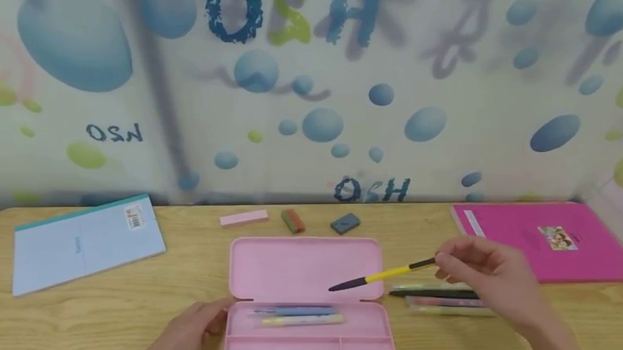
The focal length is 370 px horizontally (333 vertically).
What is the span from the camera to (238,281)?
47.3 cm

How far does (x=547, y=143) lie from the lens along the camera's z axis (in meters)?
0.598

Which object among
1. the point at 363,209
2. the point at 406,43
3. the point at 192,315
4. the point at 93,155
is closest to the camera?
the point at 192,315

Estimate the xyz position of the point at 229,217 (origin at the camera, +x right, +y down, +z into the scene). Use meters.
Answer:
(-0.132, 0.077, 0.589)

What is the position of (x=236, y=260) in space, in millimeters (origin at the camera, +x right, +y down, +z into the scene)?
(-99, 127, 483)

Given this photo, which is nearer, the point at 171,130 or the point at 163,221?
the point at 171,130

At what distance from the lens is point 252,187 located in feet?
2.030

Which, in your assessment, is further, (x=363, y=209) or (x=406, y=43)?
(x=363, y=209)

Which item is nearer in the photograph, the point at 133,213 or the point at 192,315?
the point at 192,315

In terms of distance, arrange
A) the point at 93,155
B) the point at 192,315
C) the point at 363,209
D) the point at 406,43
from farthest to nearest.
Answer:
the point at 363,209
the point at 93,155
the point at 406,43
the point at 192,315

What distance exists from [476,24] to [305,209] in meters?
0.369

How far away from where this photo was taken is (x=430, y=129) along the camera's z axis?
1.875 feet

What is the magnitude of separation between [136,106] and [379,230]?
41.0 centimetres

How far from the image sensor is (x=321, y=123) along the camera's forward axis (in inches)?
21.97

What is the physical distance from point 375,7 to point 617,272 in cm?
52.0

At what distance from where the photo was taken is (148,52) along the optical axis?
1.420 ft

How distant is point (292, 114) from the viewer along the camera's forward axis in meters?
0.547

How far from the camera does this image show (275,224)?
59.6 centimetres

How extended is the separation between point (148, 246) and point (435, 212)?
0.464m

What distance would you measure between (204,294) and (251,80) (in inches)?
12.88

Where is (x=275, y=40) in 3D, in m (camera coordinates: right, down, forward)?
(-0.046, -0.186, 0.480)

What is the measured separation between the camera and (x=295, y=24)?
1.539 ft

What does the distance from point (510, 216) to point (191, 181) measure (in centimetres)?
51.0
